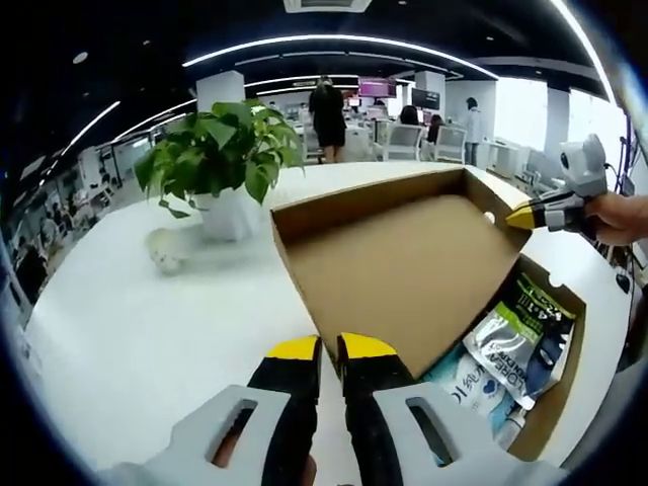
Q: How far is pixel column 199, row 345 from me, looking through this camera in millimeters?
A: 230 mm.
Q: how far away is pixel column 441, row 132 from pixel column 397, row 328
Give it in millimeters.
A: 3258 mm.
Q: Order pixel column 294, row 236 and pixel column 441, row 132 by distance to the camera: which is closest?
A: Pixel column 294, row 236.
Q: Tell me which of pixel column 494, row 312 and pixel column 397, row 328 sits nearer to the lens.
A: Pixel column 397, row 328.
Q: Find the distance between pixel column 303, row 226 and the camera. Give it in millimeters.
A: 201 mm.
Q: Give me the direct distance from pixel column 199, row 345 to pixel column 303, row 226. Give it in millimeters.
A: 225 mm.
Q: depth of pixel column 327, row 60
Give it in millimeters.
A: 4100 mm.
